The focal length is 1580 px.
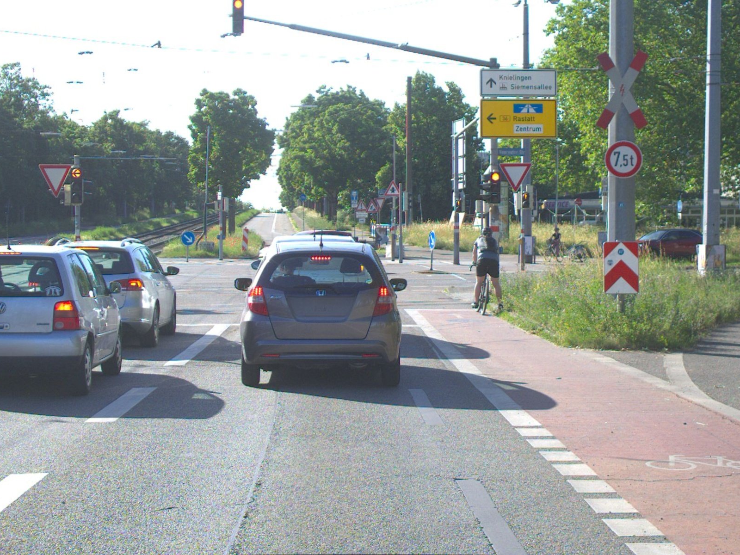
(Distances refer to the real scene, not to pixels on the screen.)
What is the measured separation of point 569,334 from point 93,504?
15639 millimetres

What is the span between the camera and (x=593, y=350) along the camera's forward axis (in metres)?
22.4

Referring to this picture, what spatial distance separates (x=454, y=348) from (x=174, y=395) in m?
7.73

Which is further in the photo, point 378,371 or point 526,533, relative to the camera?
point 378,371

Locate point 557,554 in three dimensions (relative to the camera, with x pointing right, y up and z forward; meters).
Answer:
(0.93, -1.37, 7.87)

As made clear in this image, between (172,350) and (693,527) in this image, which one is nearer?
(693,527)

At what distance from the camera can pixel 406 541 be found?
8.17m

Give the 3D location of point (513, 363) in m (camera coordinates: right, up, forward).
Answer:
(1.78, -1.06, 19.70)

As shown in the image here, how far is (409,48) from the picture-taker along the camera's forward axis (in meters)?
39.1

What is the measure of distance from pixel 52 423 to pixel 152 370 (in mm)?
5153

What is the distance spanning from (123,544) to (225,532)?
1.85ft

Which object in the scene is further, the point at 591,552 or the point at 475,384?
the point at 475,384

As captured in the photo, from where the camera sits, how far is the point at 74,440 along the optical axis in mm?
11985

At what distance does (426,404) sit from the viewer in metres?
15.0

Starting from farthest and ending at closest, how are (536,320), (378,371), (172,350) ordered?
(536,320) > (172,350) > (378,371)

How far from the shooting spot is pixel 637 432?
42.5 feet

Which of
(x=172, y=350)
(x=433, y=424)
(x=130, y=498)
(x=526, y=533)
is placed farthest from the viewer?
(x=172, y=350)

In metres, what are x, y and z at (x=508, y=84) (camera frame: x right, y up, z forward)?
(3.51, 4.84, 40.18)

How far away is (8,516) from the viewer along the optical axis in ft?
28.2

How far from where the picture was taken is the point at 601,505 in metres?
9.33

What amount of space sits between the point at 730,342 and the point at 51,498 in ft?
54.8

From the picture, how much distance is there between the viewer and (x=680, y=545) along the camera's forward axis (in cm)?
814

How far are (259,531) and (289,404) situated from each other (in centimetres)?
626
